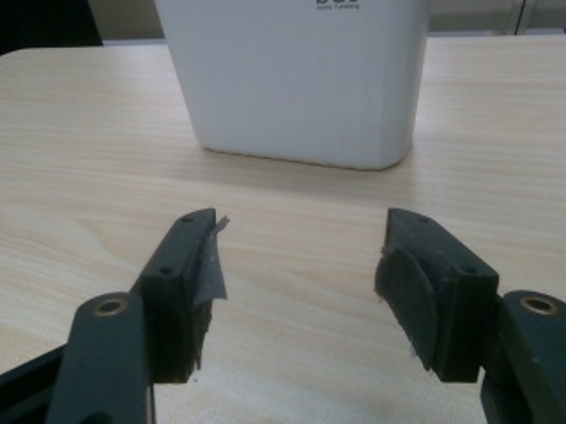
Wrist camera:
Locate the tub with one point.
(294,80)
What's the front-to-back distance from the spot at (285,68) to the spot at (446,43), relative to the camera, in inches? Roughly is fine. Don't use digits.
seven inches
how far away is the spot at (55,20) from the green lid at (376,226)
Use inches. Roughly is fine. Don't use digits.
no green lid in view
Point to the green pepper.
green pepper not found
What is the depth value of the spot at (259,204), in inches? Roughly is fine. Don't use digits.
nine inches
